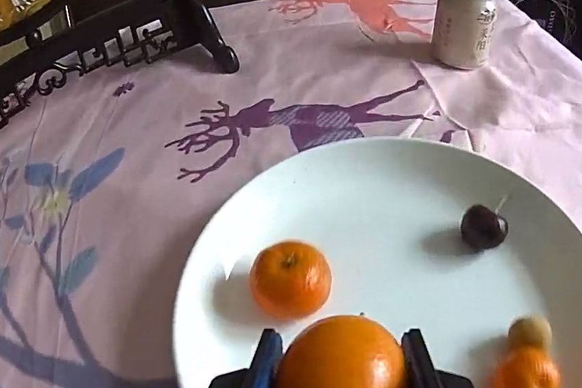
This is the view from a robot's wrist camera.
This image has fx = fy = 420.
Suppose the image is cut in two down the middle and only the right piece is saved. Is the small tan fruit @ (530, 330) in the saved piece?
yes
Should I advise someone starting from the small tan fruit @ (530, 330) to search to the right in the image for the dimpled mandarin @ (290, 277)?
no
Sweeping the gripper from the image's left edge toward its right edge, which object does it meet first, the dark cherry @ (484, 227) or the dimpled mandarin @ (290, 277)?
the dimpled mandarin
